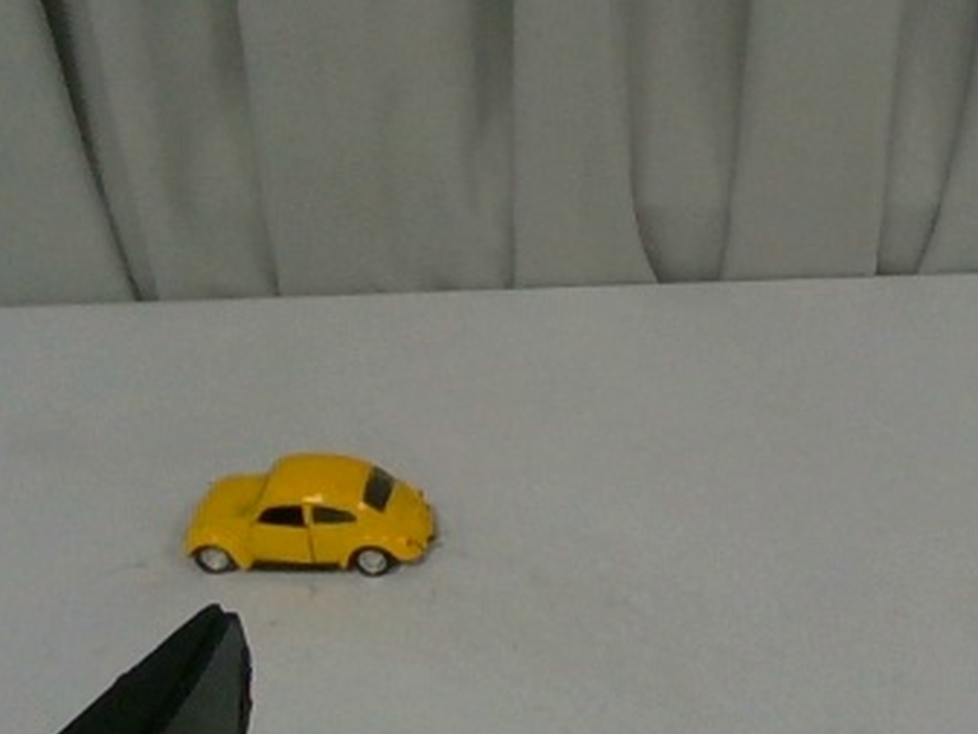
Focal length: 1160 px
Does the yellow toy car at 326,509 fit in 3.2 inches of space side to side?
Yes

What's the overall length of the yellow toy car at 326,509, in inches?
3.9 inches

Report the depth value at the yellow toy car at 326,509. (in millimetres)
465 millimetres

